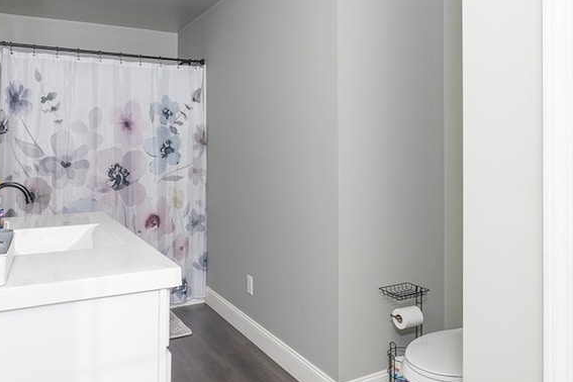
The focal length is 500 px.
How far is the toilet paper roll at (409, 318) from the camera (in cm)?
240.6
